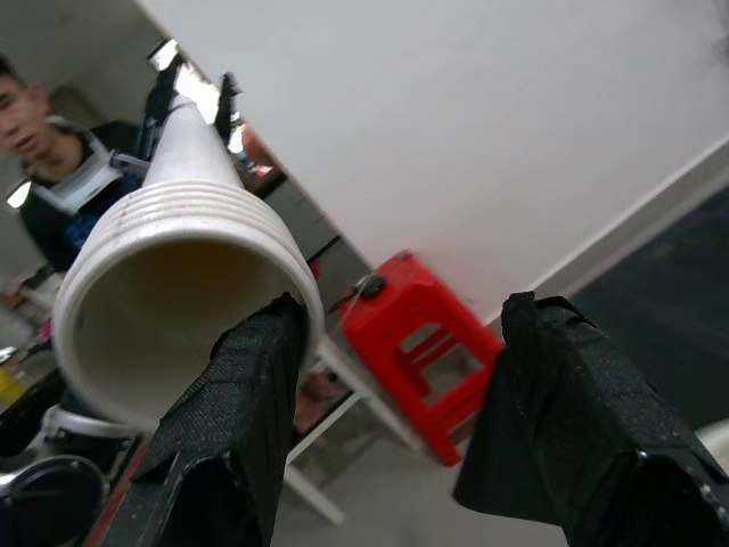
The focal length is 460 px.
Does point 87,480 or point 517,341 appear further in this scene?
point 87,480

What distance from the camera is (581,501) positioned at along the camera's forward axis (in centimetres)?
7.1

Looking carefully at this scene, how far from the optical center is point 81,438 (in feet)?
1.124

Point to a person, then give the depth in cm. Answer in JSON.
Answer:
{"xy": [47, 127], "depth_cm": 96.4}

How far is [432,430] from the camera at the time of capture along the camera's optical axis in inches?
47.02

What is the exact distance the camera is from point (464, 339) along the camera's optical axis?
1.151 meters

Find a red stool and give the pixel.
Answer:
(422,343)

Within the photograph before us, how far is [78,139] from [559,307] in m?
1.145

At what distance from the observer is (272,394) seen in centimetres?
7.4

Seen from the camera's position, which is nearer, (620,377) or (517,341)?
(620,377)

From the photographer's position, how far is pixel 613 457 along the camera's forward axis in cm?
6.3

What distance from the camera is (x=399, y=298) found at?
1.094 m

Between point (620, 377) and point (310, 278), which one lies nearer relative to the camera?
point (620, 377)

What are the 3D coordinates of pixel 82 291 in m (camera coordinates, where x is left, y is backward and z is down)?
(0.053, -0.088, 0.004)

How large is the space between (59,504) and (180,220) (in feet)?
1.074

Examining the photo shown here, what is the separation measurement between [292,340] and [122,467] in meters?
0.353

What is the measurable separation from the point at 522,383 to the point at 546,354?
1.4 cm

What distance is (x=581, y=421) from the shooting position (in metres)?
0.070

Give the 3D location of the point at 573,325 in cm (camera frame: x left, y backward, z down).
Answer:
(-3.7, -8.1, 1.0)
